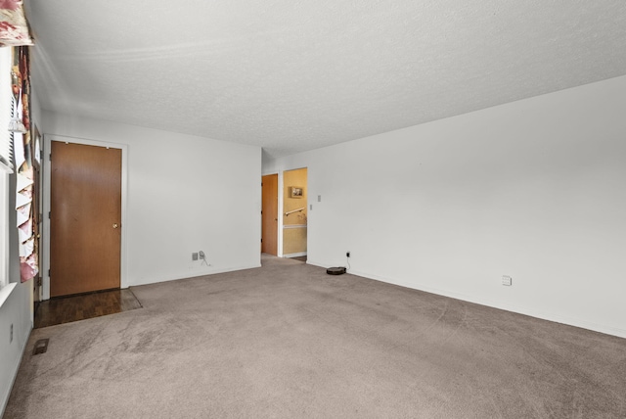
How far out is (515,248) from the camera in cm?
345

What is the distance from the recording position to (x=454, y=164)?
13.1 ft

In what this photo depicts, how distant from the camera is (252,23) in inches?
79.9

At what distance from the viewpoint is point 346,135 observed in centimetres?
504

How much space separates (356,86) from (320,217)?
3365 mm

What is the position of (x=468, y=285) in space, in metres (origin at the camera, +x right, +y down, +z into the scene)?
(2.07, 1.01, 3.86)

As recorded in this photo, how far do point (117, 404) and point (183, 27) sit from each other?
255cm

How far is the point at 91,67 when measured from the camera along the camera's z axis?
2627mm

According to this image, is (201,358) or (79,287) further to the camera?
(79,287)

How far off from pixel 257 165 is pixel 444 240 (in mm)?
3753

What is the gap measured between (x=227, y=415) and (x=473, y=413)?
58.3 inches

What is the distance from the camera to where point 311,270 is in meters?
5.66

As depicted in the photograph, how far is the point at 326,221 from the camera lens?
593 centimetres

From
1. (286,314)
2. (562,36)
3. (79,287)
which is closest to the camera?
(562,36)

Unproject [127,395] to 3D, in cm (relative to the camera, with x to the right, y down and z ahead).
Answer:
(-121, 122, 189)

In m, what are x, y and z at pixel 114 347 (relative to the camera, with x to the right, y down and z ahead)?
(-1.74, 1.21, 2.55)

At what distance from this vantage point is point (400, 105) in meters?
3.59

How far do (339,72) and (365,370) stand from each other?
258cm

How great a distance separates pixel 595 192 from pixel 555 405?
2258 millimetres

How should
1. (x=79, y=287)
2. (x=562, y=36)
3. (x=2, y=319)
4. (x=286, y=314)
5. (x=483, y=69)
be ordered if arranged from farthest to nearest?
(x=79, y=287)
(x=286, y=314)
(x=483, y=69)
(x=562, y=36)
(x=2, y=319)

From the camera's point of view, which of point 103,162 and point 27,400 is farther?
point 103,162

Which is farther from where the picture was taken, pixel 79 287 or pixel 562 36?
pixel 79 287

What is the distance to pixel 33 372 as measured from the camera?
7.04 feet
